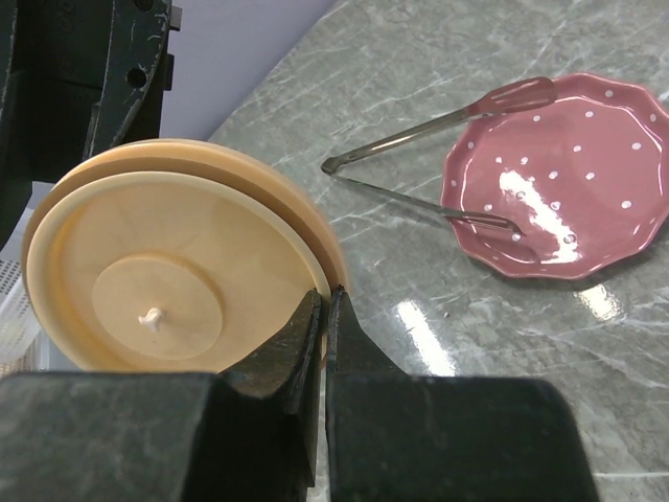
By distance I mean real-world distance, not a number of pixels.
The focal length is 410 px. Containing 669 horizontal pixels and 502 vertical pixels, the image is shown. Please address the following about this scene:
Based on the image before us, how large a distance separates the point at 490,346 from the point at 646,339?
0.116 meters

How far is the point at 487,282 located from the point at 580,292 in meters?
0.078

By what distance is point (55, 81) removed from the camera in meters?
0.177

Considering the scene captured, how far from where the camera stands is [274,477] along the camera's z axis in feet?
0.192

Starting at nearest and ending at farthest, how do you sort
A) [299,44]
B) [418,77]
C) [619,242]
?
[619,242] → [418,77] → [299,44]

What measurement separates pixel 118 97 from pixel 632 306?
0.370m

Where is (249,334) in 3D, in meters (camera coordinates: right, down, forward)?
(-0.035, 0.032, 0.154)

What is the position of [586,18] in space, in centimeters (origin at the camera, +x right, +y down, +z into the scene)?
(24.4, -23.0, 40.6)

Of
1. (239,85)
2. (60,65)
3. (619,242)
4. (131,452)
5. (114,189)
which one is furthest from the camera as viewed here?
(239,85)

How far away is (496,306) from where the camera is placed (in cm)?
37.7

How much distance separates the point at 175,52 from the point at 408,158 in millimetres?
429

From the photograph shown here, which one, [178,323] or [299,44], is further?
[299,44]

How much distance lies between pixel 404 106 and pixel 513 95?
143 mm

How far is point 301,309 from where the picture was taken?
122 millimetres

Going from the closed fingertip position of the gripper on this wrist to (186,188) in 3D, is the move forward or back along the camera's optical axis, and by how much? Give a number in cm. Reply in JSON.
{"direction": "back", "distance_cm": 1.9}

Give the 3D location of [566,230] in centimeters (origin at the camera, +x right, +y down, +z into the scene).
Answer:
(19.3, -1.6, 35.2)

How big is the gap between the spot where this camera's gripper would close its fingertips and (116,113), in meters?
0.118

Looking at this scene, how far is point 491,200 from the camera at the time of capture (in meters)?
0.399

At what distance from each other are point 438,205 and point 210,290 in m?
0.305

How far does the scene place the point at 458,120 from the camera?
42.8cm

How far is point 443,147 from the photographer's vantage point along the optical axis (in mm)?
456

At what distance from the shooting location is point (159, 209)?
0.136 meters

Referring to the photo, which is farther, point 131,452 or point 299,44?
point 299,44

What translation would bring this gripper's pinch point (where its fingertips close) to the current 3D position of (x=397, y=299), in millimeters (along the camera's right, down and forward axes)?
(64, 35, 287)

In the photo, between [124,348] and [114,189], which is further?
[124,348]

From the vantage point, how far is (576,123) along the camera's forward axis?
0.373 m

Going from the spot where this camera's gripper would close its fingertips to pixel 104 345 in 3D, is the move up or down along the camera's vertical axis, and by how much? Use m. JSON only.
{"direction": "down", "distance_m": 0.020}
